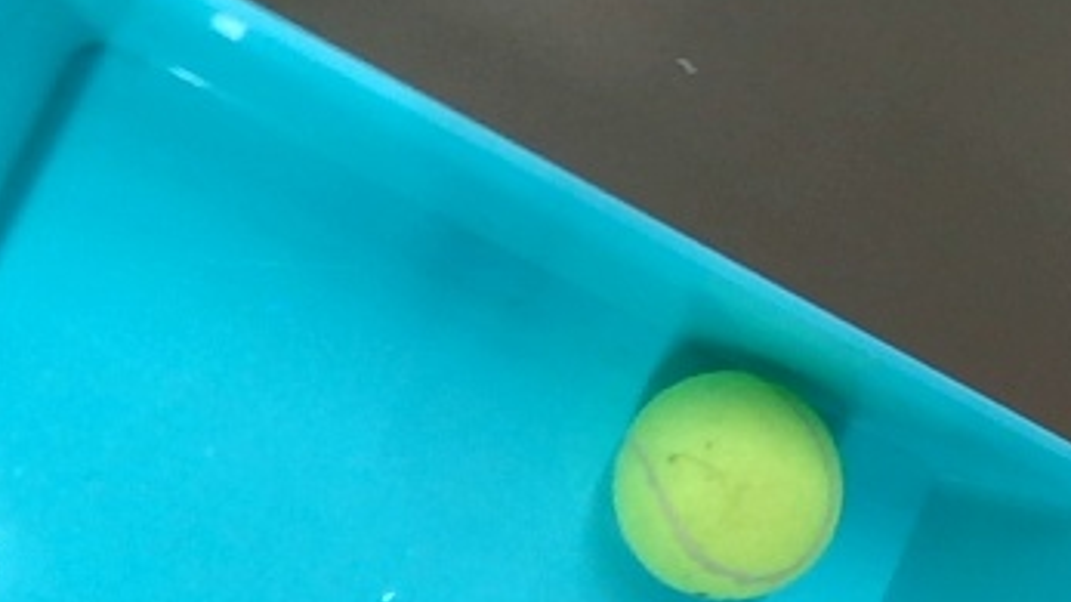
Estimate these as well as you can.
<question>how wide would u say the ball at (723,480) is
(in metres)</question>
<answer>0.064 m</answer>
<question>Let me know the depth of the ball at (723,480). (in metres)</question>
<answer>0.324 m</answer>
